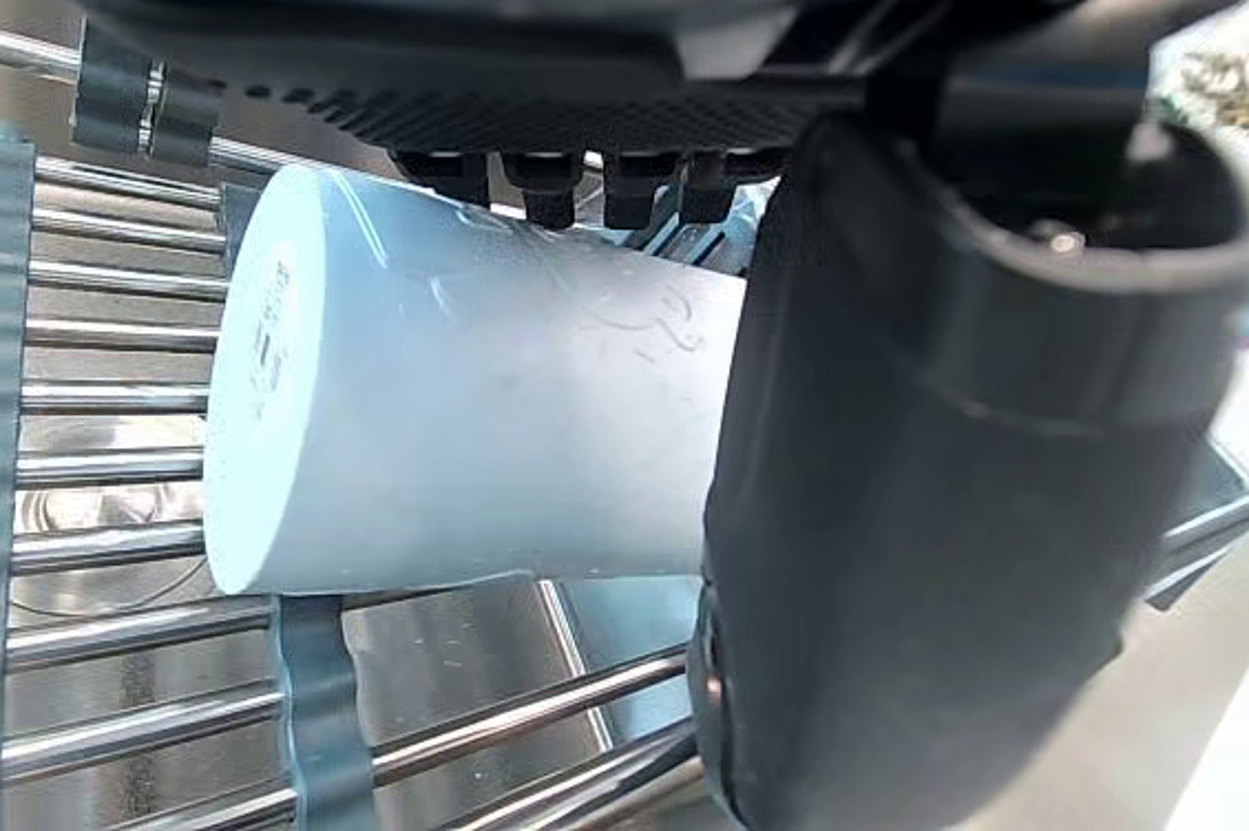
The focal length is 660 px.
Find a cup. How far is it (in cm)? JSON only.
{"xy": [480, 414], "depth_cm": 8.6}
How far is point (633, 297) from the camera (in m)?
0.103
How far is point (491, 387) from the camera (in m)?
0.087
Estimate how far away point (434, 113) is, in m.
0.067
